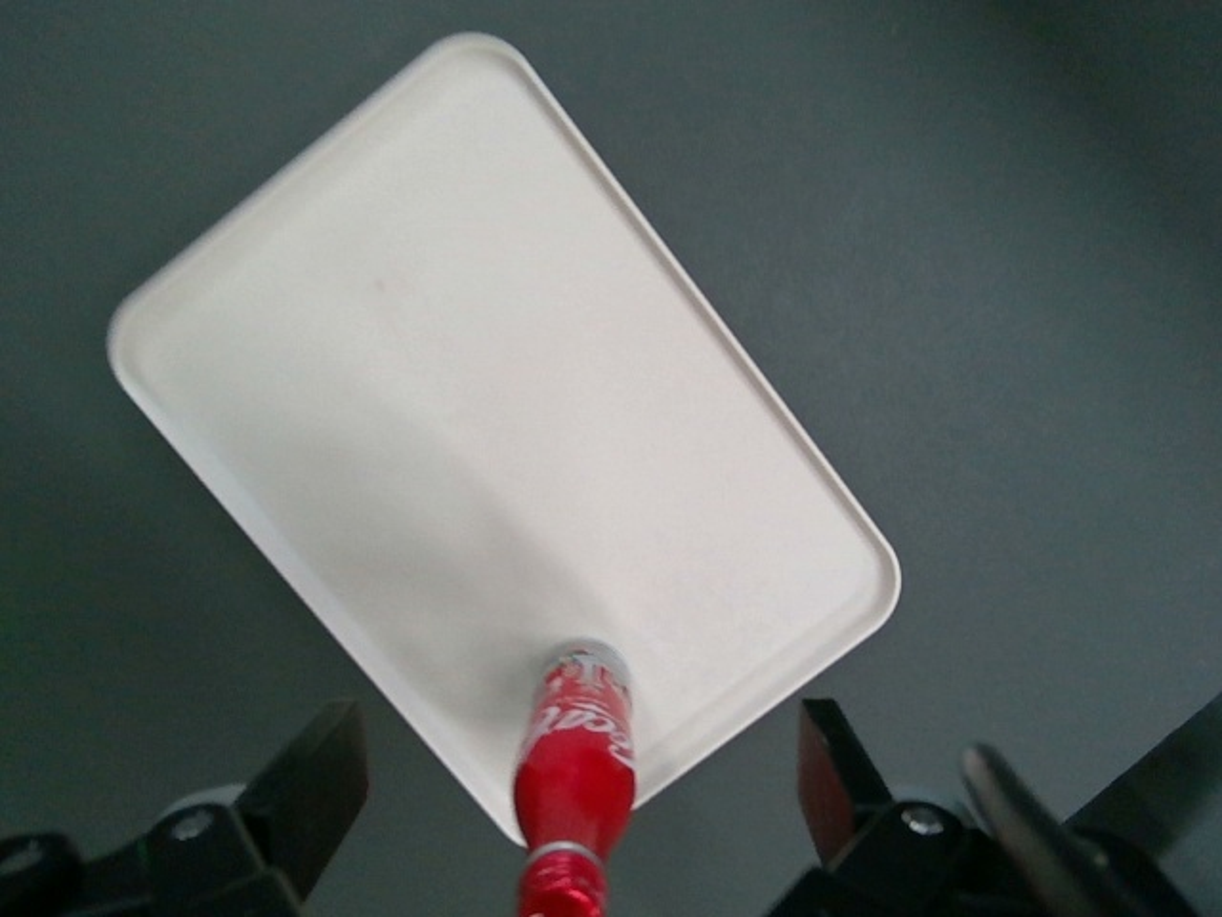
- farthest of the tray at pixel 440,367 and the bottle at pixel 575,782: tray
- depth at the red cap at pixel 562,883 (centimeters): 21.4
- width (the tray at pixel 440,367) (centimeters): 25.8
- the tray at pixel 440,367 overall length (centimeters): 37.2
